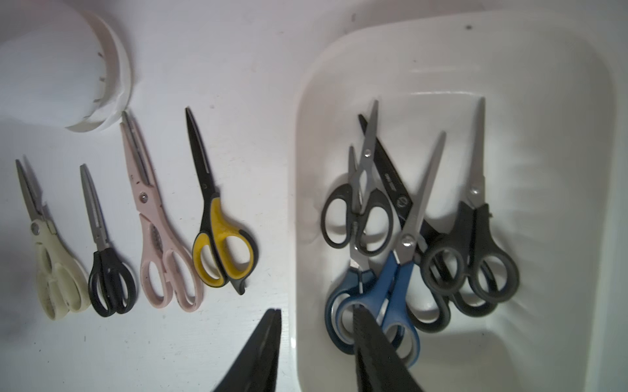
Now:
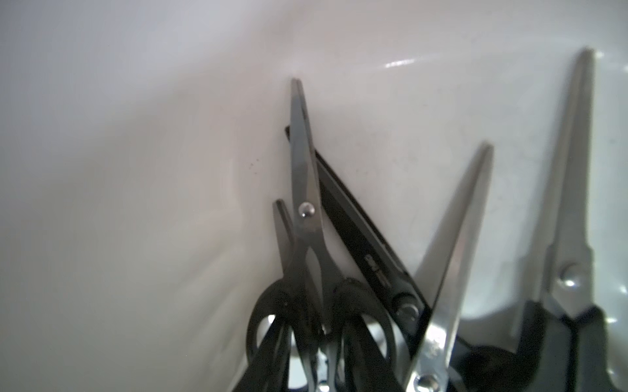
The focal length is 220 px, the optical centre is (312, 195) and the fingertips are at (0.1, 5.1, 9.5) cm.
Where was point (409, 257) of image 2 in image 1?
[407, 180]
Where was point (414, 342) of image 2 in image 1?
[404, 217]
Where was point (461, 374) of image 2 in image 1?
[425, 239]
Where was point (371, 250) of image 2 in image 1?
[388, 172]
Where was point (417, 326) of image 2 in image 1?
[406, 212]
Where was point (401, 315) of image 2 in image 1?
[398, 203]
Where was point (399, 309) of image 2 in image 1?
[398, 200]
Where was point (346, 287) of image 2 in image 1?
[376, 191]
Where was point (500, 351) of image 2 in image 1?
[446, 232]
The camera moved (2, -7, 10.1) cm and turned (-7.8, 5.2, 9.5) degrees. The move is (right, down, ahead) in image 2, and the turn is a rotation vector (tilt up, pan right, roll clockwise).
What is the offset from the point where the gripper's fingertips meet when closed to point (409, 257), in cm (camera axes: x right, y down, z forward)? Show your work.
In image 1: (407, 180)
Lens distortion: small
Corrected for the turn = (407, 180) rotated by (7.8, -5.2, -9.5) degrees = (380, 137)
Parallax in y = 137 - 257 = -120 px
Pixels from centre = 137 - 195 = -58 px
Depth = (focal length · move down - pixels from centre · move ahead) / parallax = (220 · (-7) - (-58) · 10.1) / (-120) = (-1540 - (-585.8)) / (-120) = -954.2 / (-120) = 8.0 cm
Right of the camera = (x - centre x) · depth / focal length = (409 - 312) · 8.0 / 220 = 3.5 cm
Down from the camera = (y - centre y) · depth / focal length = (257 - 195) · 8.0 / 220 = 2.3 cm
Offset = (right, down, depth) - fingertips = (3.5, 2.3, 8.0) - (0.1, 5.1, 9.5) = (3.4, -2.8, -1.5) cm
Is that point where the fingertips would close? no
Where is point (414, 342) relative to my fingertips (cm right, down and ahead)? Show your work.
In image 1: (404, 217)
Lens distortion: small
Corrected for the turn = (404, 217) rotated by (7.8, -5.2, -9.5) degrees = (381, 174)
Parallax in y = 174 - 342 = -168 px
Pixels from centre = 174 - 195 = -21 px
Depth = (focal length · move down - pixels from centre · move ahead) / parallax = (220 · (-7) - (-21) · 10.1) / (-168) = (-1540 - (-212.1)) / (-168) = -1327.9 / (-168) = 7.9 cm
Right of the camera ≈ 3.7 cm
Down from the camera ≈ 5.0 cm
Offset = (right, down, depth) - fingertips = (3.7, 5.0, 7.9) - (0.1, 5.1, 9.5) = (3.6, -0.1, -1.6) cm
Is that point where the fingertips would close? maybe
